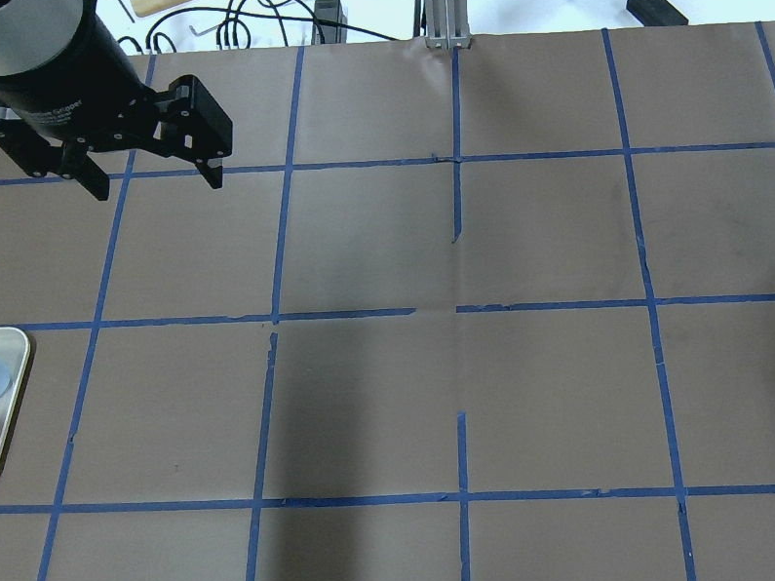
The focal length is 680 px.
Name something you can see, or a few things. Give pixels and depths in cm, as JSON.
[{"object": "black power adapter", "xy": [649, 8], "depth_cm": 115.5}]
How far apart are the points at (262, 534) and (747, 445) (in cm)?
56.9
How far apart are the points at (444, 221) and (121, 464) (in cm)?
51.3
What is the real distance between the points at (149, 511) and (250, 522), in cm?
12.1
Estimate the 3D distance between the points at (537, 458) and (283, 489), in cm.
30.1
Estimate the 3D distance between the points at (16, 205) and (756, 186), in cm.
105.9
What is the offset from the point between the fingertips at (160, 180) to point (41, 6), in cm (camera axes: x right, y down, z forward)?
2.0, -5.0, -19.3
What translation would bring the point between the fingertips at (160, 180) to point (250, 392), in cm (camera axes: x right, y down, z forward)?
-1.8, 20.1, 31.2
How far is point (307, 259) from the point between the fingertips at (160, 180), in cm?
38.9
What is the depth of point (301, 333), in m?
0.88
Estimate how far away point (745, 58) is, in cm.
103.2
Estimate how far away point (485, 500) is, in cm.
78.0
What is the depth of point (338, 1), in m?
1.22
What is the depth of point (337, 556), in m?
0.77
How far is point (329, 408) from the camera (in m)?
0.84
